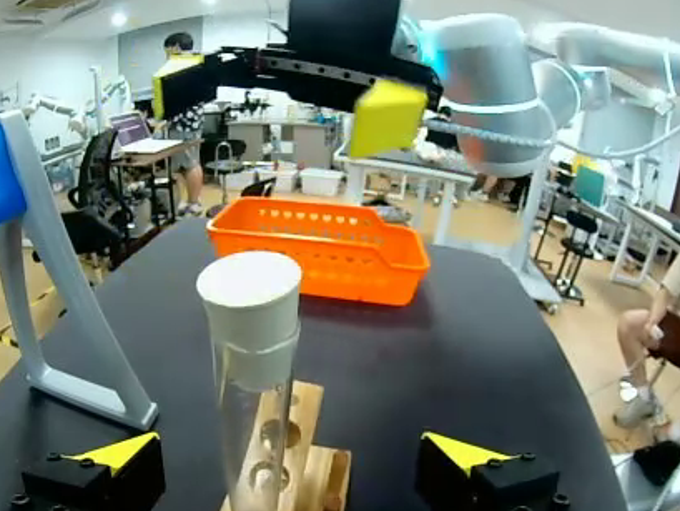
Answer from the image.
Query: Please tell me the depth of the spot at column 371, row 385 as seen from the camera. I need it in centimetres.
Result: 34 centimetres.
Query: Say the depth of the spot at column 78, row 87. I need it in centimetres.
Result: 393 centimetres.
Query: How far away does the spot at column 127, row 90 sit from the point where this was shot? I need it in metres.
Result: 2.55 metres.
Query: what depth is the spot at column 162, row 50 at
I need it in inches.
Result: 178 inches.
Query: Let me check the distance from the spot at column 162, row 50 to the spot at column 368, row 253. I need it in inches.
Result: 237 inches.
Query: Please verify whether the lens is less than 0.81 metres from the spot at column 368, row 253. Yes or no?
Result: Yes.
